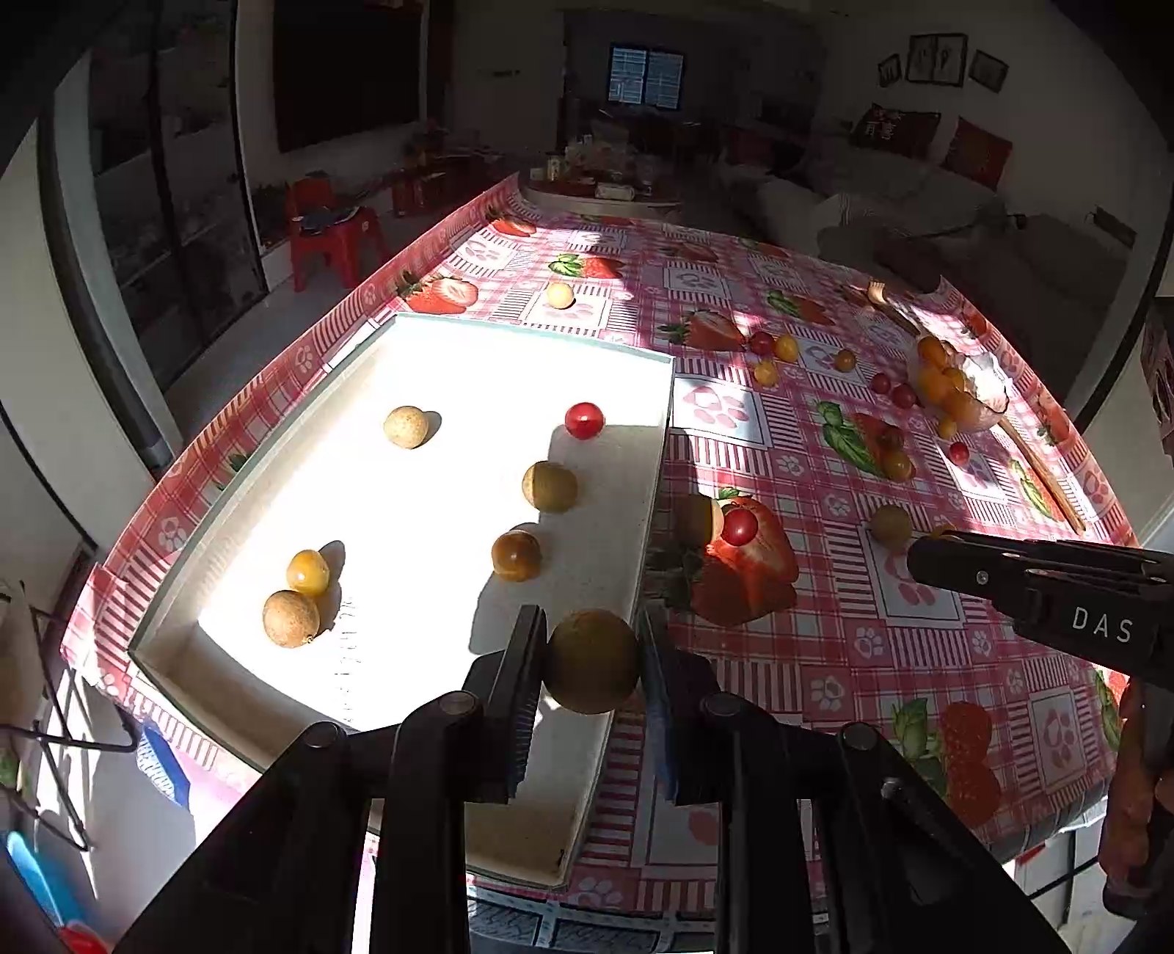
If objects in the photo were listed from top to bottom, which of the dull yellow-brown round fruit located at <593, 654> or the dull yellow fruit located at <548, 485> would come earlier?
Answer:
the dull yellow fruit
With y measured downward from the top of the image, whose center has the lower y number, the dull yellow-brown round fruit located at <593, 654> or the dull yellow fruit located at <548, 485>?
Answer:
the dull yellow fruit
